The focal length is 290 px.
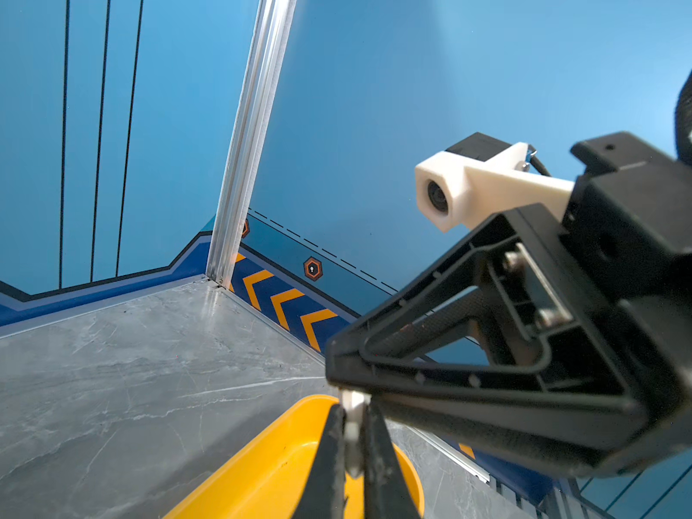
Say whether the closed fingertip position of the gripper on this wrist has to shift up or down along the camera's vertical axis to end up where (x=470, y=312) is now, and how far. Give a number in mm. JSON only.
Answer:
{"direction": "up", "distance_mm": 29}

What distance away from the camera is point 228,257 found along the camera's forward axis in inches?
26.23

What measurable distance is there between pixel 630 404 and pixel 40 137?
0.540 metres

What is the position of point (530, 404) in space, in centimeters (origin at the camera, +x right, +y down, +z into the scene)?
(4.6, 3.4, 7.1)

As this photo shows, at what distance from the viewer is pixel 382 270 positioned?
0.523m

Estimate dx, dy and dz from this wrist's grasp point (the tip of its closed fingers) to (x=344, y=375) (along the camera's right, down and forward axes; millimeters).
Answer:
(-3, -11, 9)

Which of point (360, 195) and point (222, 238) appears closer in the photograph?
point (360, 195)

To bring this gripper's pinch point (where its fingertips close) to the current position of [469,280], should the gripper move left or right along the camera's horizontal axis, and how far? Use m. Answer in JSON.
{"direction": "right", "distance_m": 0.046}

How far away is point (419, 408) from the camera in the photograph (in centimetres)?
9.2

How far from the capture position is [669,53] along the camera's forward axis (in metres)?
0.320

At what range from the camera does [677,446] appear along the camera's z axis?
0.061m

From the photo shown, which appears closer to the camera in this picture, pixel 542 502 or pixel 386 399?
pixel 386 399

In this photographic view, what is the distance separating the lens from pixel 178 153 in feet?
1.654

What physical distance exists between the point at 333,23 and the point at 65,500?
0.648 metres

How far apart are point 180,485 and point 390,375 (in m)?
0.315

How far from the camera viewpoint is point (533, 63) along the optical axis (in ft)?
1.232

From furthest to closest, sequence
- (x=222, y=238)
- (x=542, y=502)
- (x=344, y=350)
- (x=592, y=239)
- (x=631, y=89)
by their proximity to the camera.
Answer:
(x=222, y=238)
(x=542, y=502)
(x=631, y=89)
(x=344, y=350)
(x=592, y=239)

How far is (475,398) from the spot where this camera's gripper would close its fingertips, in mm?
39

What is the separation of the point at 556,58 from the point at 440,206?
1.196 feet

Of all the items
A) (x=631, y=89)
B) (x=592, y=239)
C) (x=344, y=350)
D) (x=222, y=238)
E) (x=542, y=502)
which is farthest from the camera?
(x=222, y=238)

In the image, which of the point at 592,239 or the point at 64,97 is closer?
the point at 592,239

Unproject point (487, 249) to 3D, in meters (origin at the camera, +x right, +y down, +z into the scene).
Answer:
(0.053, -0.004, 0.106)

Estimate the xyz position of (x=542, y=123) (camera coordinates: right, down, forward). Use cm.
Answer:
(26.7, -17.2, 38.2)

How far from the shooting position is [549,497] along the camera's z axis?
44.9 centimetres

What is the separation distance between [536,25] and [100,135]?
59.8 cm

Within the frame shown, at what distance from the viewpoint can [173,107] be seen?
1.524 feet

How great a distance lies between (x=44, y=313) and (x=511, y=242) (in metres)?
0.601
